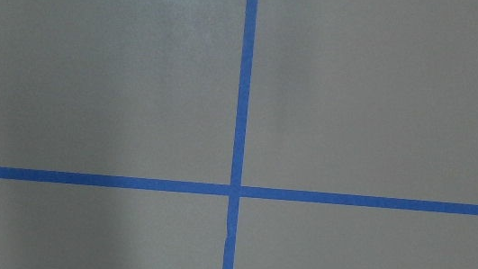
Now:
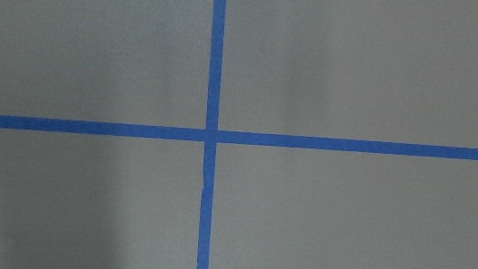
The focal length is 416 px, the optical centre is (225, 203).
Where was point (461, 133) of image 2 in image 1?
[460, 190]
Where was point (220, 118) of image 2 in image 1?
[244, 175]
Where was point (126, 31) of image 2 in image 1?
[161, 98]
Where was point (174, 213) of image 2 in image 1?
[199, 260]
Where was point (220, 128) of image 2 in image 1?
[243, 184]
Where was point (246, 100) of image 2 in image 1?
[266, 159]
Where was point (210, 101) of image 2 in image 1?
[234, 160]
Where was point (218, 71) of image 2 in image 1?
[242, 133]
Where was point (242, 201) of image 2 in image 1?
[261, 250]
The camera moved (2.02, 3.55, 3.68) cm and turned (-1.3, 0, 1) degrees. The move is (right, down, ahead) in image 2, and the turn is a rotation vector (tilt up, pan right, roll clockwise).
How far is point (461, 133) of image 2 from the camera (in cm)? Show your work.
In image 1: (460, 190)
Lens distortion: small
Without the rotation = (460, 190) rotated by (1.3, 0, -1) degrees = (460, 176)
Disparity in y = 176 - 133 = 43 px
Pixels from centre = 176 - 203 = -27 px
Depth = (focal length * move down - pixels from centre * move ahead) / disparity = (416 * 3.55 - (-27) * 3.68) / 43 = (1476.8 - (-99.36)) / 43 = 1576.16 / 43 = 36.7 cm
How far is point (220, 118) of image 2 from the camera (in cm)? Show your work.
In image 1: (244, 175)
Lens distortion: small
Without the rotation = (244, 175) rotated by (1.3, 0, -1) degrees = (243, 165)
Disparity in y = 165 - 118 = 47 px
Pixels from centre = 165 - 203 = -38 px
Depth = (focal length * move down - pixels from centre * move ahead) / disparity = (416 * 3.55 - (-38) * 3.68) / 47 = (1476.8 - (-139.84)) / 47 = 1616.64 / 47 = 34.4 cm
